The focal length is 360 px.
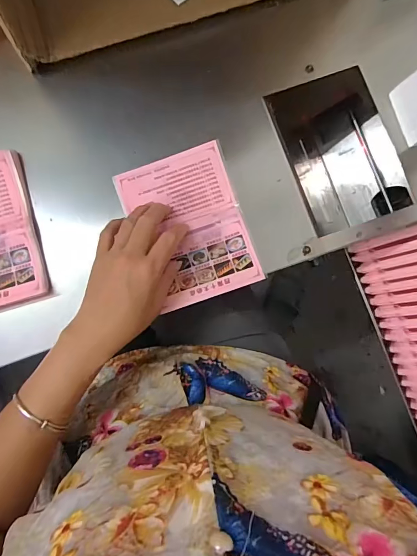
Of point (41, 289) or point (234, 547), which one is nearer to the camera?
point (234, 547)

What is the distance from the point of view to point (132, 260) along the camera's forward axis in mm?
335

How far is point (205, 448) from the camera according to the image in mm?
258

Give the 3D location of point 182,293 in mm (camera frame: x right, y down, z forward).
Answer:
(-30, 17, 391)

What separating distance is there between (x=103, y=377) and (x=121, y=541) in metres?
0.272

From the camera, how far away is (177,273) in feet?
1.283

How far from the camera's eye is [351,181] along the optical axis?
585mm

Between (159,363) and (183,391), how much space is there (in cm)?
5.7

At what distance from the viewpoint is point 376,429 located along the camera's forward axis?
1.128 m

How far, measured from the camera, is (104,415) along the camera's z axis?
0.385 m

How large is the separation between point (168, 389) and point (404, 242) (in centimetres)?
35.3

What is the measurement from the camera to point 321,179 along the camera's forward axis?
60.0cm

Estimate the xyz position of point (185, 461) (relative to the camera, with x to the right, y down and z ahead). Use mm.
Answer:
(-17, 128, 252)

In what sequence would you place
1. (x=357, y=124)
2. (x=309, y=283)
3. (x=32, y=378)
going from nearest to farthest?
(x=32, y=378), (x=357, y=124), (x=309, y=283)

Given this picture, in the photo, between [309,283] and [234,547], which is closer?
[234,547]

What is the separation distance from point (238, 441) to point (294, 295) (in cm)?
82.2

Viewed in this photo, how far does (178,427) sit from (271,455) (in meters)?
0.080

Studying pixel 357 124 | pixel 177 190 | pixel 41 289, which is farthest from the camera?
pixel 357 124

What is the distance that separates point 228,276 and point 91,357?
16.5 centimetres

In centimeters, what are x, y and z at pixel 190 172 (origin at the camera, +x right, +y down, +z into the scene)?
(-2.2, -11.8, 40.4)

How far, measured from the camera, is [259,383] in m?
0.409

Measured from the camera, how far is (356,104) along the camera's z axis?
1.752 ft

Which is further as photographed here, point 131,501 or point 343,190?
point 343,190
